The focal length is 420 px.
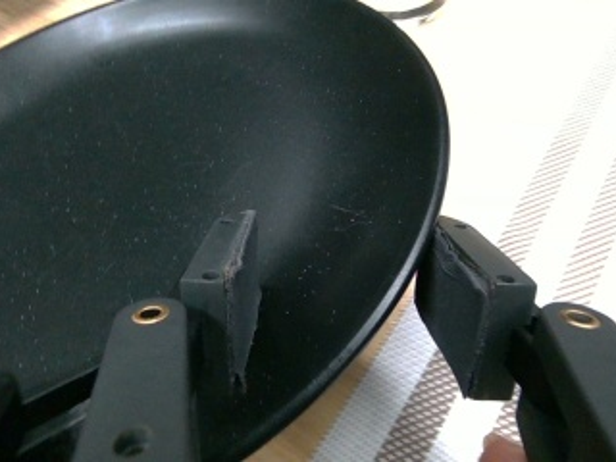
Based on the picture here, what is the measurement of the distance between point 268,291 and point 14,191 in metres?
0.136

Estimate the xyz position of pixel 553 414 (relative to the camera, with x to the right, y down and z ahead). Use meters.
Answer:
(0.038, 0.028, 0.064)

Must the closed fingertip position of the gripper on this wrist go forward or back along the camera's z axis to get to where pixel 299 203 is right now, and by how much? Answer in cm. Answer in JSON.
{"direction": "forward", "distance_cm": 3.2}

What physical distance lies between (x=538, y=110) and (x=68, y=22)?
0.225 meters

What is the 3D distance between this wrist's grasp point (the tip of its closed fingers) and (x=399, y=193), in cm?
2.3

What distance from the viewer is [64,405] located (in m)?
0.065

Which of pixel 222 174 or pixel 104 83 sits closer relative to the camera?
pixel 222 174

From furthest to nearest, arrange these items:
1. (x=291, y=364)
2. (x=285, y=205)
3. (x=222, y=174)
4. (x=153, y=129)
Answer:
(x=153, y=129) > (x=222, y=174) > (x=285, y=205) > (x=291, y=364)

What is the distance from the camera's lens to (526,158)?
6.70 inches

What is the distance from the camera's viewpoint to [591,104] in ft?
0.598

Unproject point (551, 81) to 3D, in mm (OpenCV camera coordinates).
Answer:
(113, -69, 194)

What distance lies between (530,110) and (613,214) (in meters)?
0.060

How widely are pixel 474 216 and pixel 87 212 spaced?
6.02 inches

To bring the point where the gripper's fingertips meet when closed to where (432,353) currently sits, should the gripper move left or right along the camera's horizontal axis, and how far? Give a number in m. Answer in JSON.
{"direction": "right", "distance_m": 0.032}

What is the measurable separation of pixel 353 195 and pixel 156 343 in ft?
0.265

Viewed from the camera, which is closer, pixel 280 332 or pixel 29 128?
pixel 280 332

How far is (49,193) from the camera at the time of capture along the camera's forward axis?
0.580 feet

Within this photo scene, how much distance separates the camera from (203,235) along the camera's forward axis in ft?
0.475

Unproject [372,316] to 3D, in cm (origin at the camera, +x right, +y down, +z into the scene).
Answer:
(1.3, 1.7, 8.2)

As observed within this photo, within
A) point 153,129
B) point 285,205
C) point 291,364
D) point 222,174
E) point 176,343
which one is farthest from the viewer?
point 153,129

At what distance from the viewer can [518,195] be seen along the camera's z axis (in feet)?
0.527

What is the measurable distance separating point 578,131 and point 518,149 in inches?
1.05

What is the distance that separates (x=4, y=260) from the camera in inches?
6.32

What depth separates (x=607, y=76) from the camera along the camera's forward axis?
0.191 meters

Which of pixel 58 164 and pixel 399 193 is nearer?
pixel 399 193

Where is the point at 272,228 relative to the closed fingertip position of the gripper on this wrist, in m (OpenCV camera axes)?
(-0.019, -0.008, 0.029)

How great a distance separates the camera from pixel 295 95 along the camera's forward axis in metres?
0.175
